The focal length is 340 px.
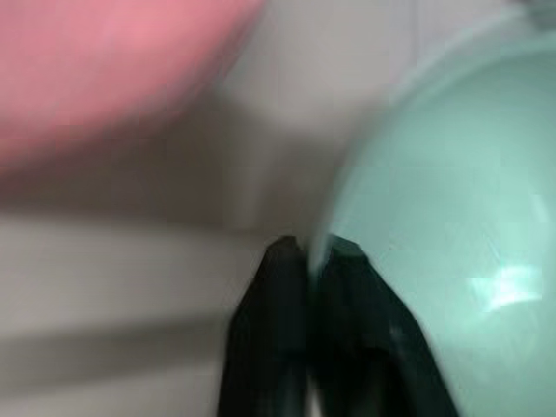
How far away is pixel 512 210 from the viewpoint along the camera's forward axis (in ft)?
0.40

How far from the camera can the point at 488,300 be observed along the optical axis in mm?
122

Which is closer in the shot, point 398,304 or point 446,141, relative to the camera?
point 398,304

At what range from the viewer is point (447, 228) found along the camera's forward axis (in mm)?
115

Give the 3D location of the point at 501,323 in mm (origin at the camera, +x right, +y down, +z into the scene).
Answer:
(82, 41, 122)

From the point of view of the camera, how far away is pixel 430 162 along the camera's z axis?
108 mm

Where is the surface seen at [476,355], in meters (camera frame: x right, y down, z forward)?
(0.072, 0.052, 0.120)

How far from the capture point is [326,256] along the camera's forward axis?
7.6cm

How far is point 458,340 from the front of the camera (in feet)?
0.39

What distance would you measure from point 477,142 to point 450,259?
0.130 feet

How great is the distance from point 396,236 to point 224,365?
0.07 m

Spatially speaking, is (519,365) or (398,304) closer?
(398,304)

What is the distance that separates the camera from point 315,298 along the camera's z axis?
0.241 ft

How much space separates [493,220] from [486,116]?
37 mm

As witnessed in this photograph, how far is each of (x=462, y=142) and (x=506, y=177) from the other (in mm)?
25

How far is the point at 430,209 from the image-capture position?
11.2cm

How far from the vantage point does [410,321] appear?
0.06 metres

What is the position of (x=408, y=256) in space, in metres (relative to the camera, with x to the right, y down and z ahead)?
(0.044, 0.016, 0.111)

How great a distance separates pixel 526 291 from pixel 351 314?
3.92 inches

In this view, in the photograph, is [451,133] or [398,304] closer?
[398,304]
